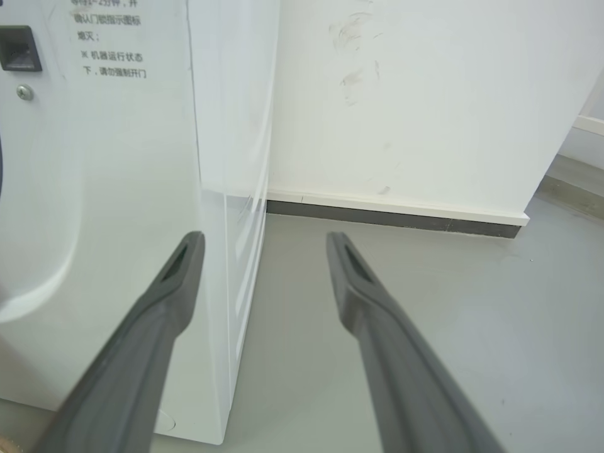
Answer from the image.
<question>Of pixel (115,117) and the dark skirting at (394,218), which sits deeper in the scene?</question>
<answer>The dark skirting at (394,218)</answer>
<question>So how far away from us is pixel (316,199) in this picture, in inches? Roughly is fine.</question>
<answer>About 34 in</answer>
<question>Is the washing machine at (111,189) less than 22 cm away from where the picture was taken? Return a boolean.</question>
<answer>True</answer>
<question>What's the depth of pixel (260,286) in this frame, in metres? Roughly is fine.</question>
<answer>About 0.67 m</answer>
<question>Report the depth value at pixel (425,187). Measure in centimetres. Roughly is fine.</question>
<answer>About 83 cm</answer>
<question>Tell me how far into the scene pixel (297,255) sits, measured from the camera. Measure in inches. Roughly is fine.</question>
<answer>About 30 in</answer>
